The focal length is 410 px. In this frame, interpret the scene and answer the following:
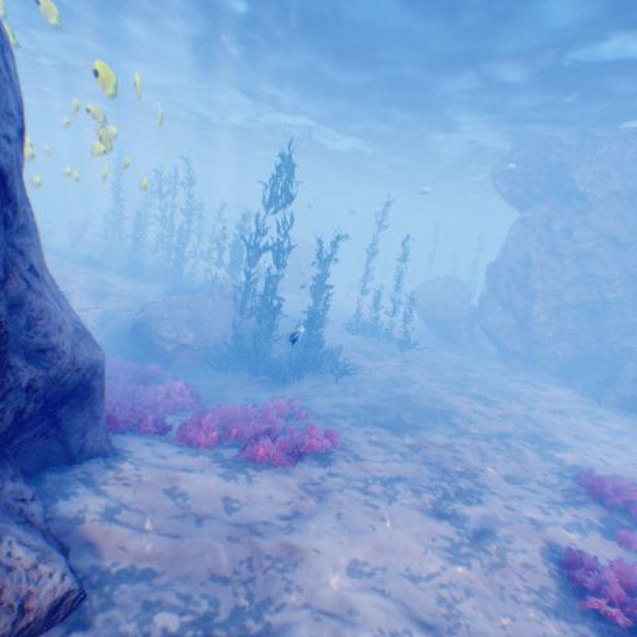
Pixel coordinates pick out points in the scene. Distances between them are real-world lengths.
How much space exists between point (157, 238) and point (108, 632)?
24504 mm

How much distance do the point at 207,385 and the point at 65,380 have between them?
9.66 meters

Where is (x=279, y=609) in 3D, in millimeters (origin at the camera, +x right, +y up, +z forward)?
(-484, -3477, 4794)

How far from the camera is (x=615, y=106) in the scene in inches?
764

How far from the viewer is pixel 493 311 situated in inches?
915

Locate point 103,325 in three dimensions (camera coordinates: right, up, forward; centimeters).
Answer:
(-989, -33, 1799)

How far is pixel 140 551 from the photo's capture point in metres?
4.98

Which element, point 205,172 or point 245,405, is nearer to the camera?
point 245,405

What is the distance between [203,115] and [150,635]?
35.4 meters

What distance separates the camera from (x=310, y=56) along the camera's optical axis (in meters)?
19.2

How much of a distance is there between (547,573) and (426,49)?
18.1 meters

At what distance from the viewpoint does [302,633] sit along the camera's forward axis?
4567 mm

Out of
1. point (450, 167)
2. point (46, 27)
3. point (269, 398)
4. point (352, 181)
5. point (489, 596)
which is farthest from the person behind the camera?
point (352, 181)

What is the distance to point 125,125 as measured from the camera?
41582mm

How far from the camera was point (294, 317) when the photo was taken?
23708 mm

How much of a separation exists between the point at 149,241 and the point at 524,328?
3526cm

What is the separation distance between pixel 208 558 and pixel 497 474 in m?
7.01

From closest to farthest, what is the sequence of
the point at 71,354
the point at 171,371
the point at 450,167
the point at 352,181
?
1. the point at 71,354
2. the point at 171,371
3. the point at 450,167
4. the point at 352,181

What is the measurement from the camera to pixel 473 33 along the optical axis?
15392 millimetres

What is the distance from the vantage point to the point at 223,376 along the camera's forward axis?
16.0 meters

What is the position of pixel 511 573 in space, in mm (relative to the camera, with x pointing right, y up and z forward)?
(2898, -3889, 6373)

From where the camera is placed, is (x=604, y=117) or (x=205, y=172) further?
(x=205, y=172)

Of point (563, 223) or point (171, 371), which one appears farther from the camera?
point (563, 223)
